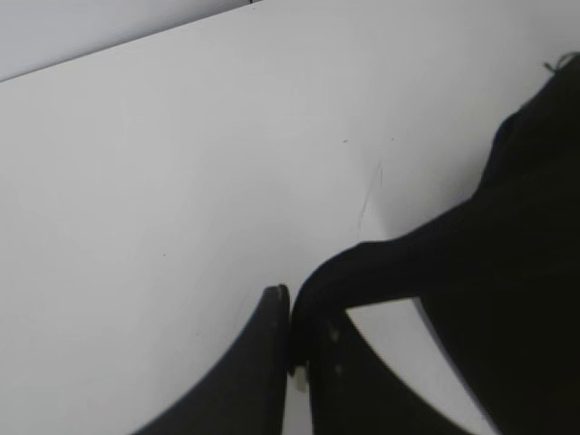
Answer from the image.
From where the picture was taken, the spot at pixel [26, 59] is about 384 mm away.
From the viewpoint of this photo, the spot at pixel [5, 302] is 277 mm away.
Of the spot at pixel [171, 163] and the spot at pixel [297, 414], the one in front from the camera's view is the spot at pixel [297, 414].
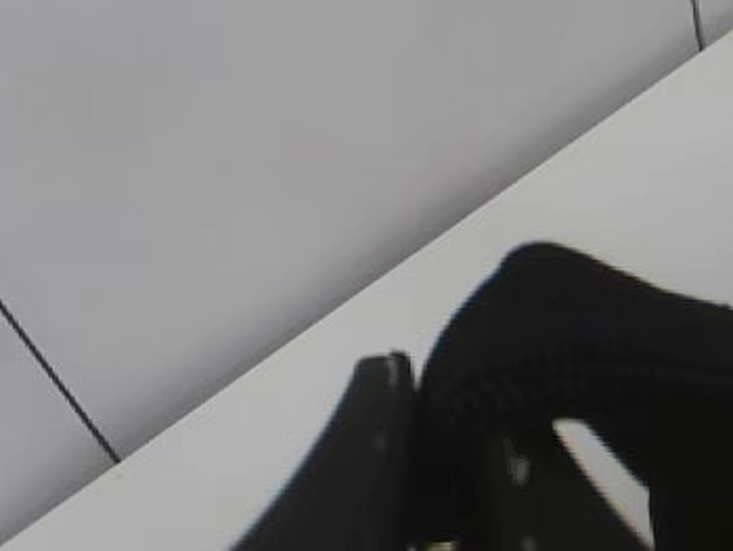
From where the picture was taken, the spot at pixel [139, 275] is about 485 mm away.
From the viewpoint of this photo, the spot at pixel [304, 36] is 475 mm away.
Of the spot at pixel [708, 170] and the spot at pixel [553, 537], the one in front from the camera's view is the spot at pixel [553, 537].
